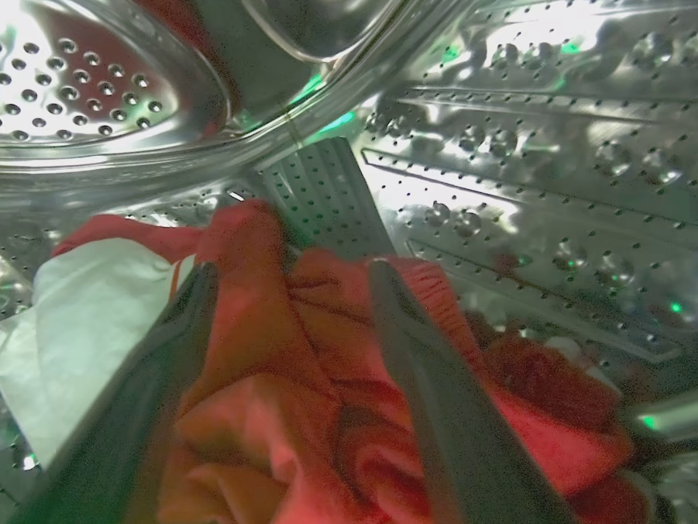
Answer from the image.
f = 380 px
far object the surface at [483, 22] vs the surface at [458, 397] ... the surface at [483, 22]
the surface at [481, 11] z distance from camera ... 235 millimetres
the surface at [498, 14] to the surface at [458, 397] dist ... 243 millimetres
measured depth of the surface at [498, 14] ... 229 millimetres
